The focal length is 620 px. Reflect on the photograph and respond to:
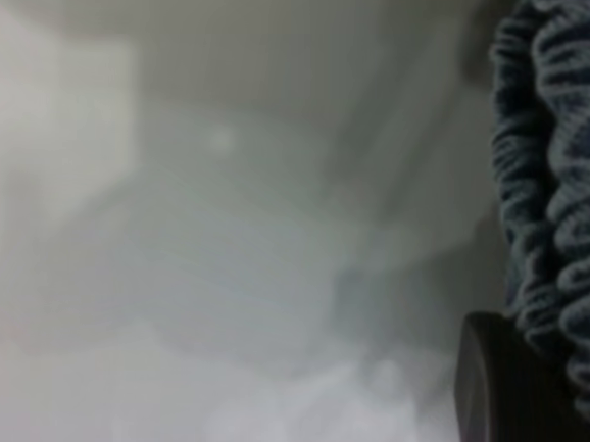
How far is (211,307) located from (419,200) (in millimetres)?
66

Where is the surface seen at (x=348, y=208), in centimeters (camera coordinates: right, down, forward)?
(1.5, -0.3, 17.3)

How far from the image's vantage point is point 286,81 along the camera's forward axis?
0.161 metres

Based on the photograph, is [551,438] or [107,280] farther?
[107,280]

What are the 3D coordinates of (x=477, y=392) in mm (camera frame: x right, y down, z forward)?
(33, 31, 114)

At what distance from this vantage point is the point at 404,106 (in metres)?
0.169

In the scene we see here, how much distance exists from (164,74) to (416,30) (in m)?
0.066

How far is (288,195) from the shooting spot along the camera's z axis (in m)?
0.169

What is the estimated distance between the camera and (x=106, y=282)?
6.51 inches

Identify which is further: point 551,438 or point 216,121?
point 216,121

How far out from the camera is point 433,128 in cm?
17.2

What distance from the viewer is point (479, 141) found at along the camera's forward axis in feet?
0.576

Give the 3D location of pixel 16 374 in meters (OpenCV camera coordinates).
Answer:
(-0.073, 0.040, 0.167)

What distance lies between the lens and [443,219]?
0.180m

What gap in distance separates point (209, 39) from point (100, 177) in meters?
0.044

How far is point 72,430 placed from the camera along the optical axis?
0.174 metres

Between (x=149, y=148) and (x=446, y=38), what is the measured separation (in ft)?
0.272

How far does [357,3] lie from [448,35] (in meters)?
0.026

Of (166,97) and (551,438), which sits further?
(166,97)

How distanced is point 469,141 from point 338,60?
4.4cm

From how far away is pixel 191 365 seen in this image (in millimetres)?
177
